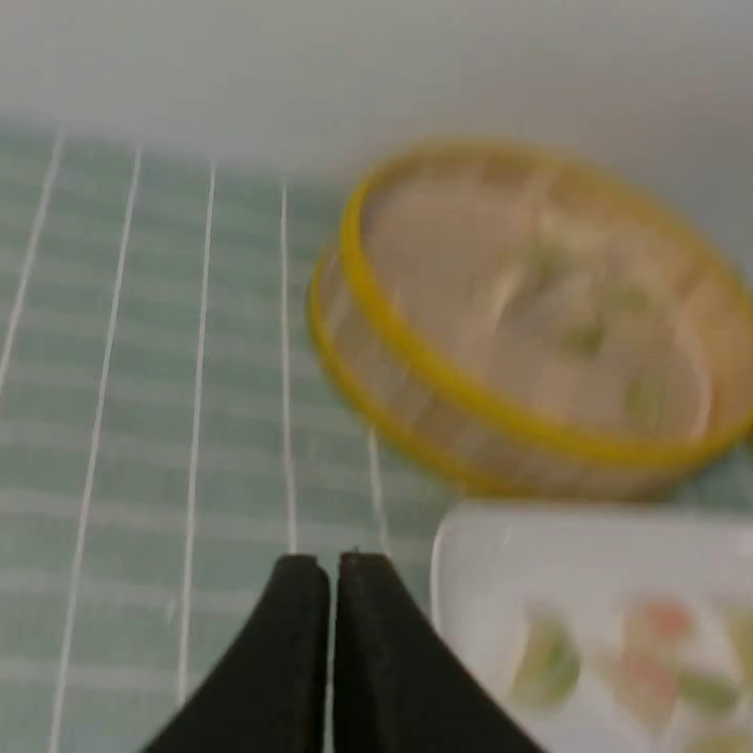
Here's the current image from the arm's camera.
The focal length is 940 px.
Q: Is the basket near (415, 299) narrow enough to go between the gripper's fingers at their full opening of 10 cm?
A: Nope.
Q: What is the camera-frame offset (left/right, up/down, forward/back) of the basket near (415, 299) relative to the plate near (652, 631)? [centimeters]
A: Left by 10.9 cm; up by 17.6 cm; forward by 8.9 cm.
